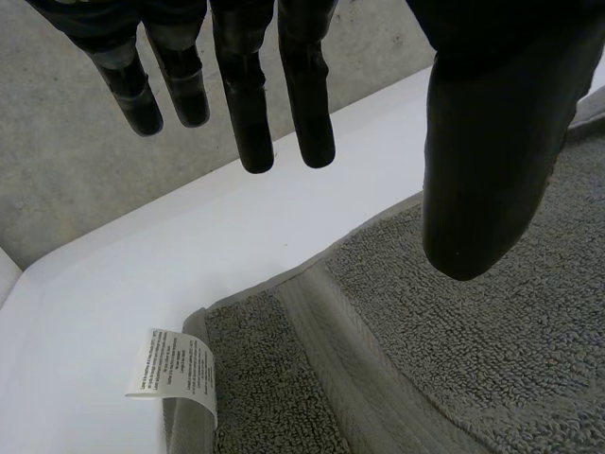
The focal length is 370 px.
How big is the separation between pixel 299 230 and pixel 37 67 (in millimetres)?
464

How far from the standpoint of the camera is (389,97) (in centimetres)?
67.0

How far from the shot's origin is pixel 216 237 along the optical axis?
411mm

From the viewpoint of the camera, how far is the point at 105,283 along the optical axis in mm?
414

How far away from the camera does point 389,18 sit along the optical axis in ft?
2.329

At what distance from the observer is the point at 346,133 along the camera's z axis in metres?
0.576

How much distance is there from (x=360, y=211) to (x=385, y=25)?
0.528m

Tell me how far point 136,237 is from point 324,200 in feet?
0.893

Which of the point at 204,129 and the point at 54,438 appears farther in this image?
the point at 204,129

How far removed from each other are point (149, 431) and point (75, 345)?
0.155m

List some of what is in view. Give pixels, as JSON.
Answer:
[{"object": "towel", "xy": [424, 360]}, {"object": "white label", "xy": [175, 374]}]

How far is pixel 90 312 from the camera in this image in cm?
36.7

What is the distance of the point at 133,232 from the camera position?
529 millimetres

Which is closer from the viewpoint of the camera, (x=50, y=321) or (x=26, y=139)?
(x=50, y=321)

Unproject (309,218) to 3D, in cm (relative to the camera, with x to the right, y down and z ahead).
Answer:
(0.6, -1.2, 37.9)

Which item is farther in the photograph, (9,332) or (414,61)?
(414,61)

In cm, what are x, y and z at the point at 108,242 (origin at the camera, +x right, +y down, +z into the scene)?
(-28.0, 1.8, 53.0)

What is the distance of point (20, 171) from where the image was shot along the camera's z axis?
550mm
